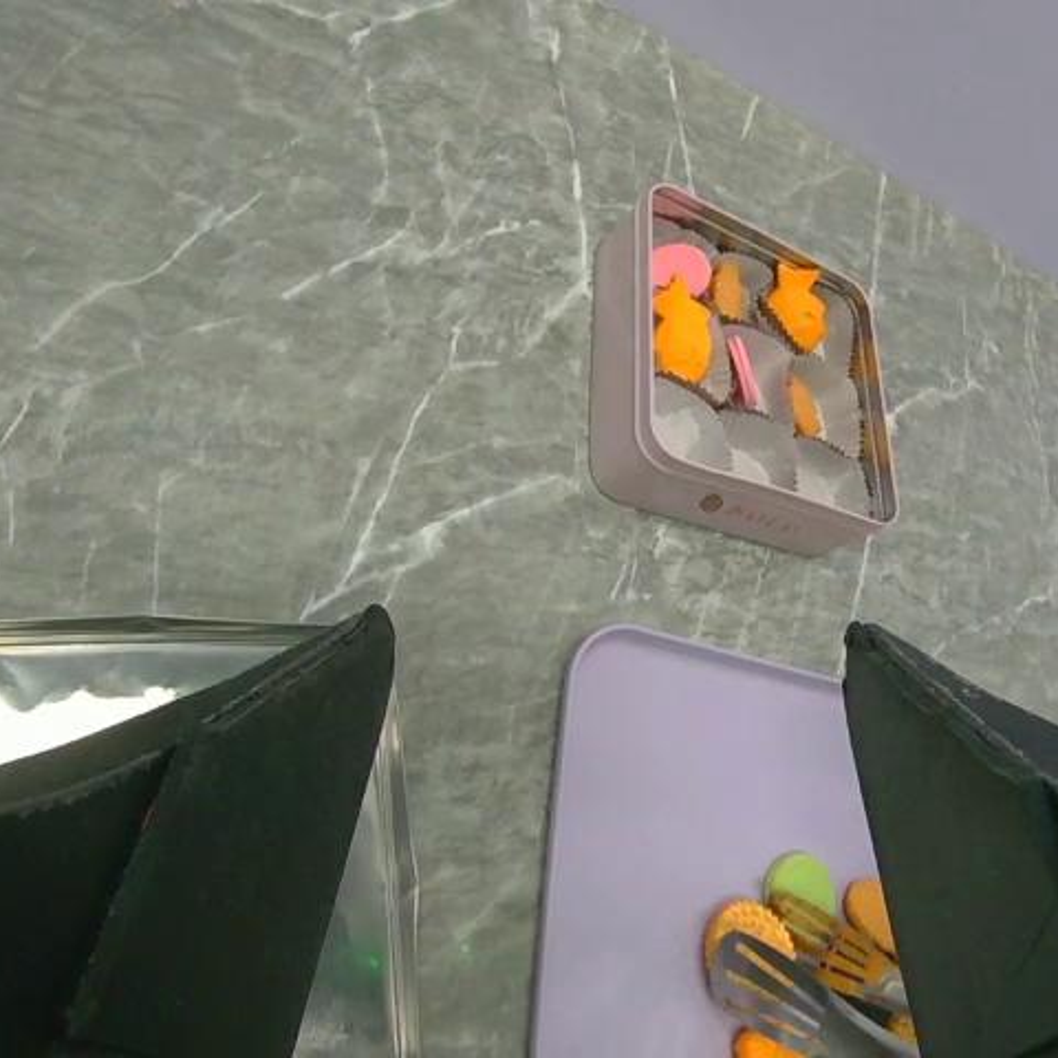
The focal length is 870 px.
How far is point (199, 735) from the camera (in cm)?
9.1
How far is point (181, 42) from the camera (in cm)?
41.1
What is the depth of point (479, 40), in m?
0.528
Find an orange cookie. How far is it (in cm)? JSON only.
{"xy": [865, 904], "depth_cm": 45.5}
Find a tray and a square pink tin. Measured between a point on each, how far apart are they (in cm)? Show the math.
Tray: pixel (704, 765), depth ≈ 44.0 cm
Square pink tin: pixel (640, 472), depth ≈ 44.4 cm
Offset in the image plane ≈ 15.3 cm
Depth offset = 44.4 - 44.0 = 0.4 cm
Total distance = √(offset in the image plane² + depth offset²) = √(15.3² + 0.4²) = 15.3 cm
